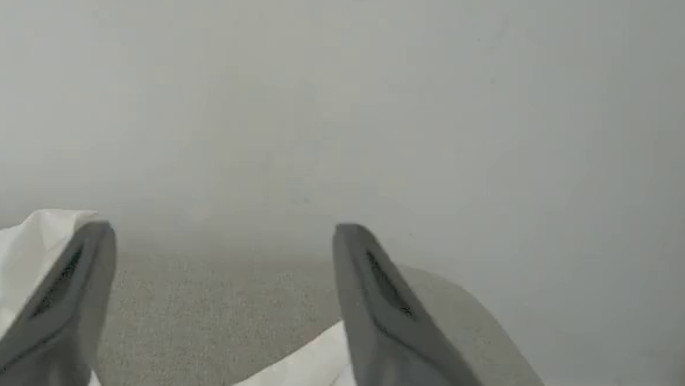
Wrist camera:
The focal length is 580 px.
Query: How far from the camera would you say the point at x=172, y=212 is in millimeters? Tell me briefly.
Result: Depth: 555mm.
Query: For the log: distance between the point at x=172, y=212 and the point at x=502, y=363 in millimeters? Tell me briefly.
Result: Estimated: 317mm.
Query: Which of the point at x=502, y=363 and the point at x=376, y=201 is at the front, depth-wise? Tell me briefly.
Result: The point at x=502, y=363 is closer to the camera.
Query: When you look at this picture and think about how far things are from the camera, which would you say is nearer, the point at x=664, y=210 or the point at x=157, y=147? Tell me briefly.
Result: The point at x=157, y=147 is closer.
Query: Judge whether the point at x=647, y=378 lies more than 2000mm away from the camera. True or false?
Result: false
